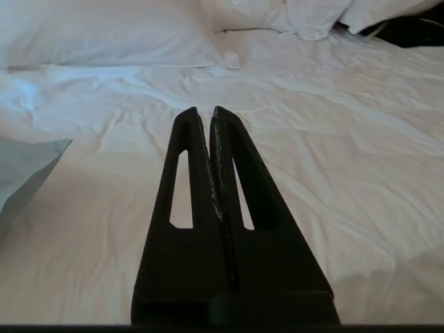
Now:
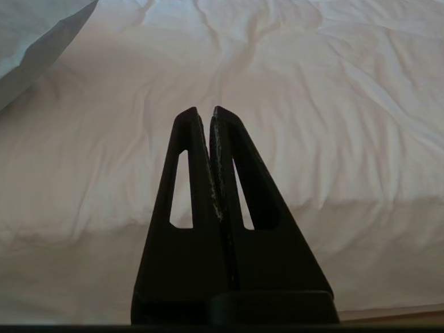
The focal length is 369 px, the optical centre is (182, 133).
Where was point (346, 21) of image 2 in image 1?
[269, 129]
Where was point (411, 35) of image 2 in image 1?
[321, 135]
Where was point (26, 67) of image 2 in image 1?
[4, 214]
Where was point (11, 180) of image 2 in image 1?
out of view
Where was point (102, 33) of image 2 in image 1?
[65, 163]
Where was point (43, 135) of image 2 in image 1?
[19, 268]
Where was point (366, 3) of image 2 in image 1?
[284, 110]
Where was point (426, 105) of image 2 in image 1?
[338, 196]
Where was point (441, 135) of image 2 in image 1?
[353, 220]
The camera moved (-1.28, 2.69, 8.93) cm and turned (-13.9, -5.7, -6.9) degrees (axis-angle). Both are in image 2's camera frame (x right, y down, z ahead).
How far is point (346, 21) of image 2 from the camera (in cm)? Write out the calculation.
Match in image 1: (269, 129)
Lens distortion: small
Corrected for the turn = (269, 129) rotated by (13.9, 5.7, 6.9) degrees = (318, 50)
Parallax in y = 50 - 21 = 29 px
Pixels from centre = 50 - 133 = -83 px
Depth = (focal length × move down - pixels from centre × move ahead) / parallax = (369 × 2.69 - (-83) × 8.93) / 29 = (992.61 - (-741.19)) / 29 = 1733.8 / 29 = 59.8 cm
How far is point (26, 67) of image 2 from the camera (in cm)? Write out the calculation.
Match in image 1: (4, 214)
Lens distortion: small
Corrected for the turn = (4, 214) rotated by (13.9, 5.7, 6.9) degrees = (47, 103)
Parallax in y = 103 - 67 = 36 px
Pixels from centre = 103 - 133 = -30 px
Depth = (focal length × move down - pixels from centre × move ahead) / parallax = (369 × 2.69 - (-30) × 8.93) / 36 = (992.61 - (-267.9)) / 36 = 1260.51 / 36 = 35.0 cm
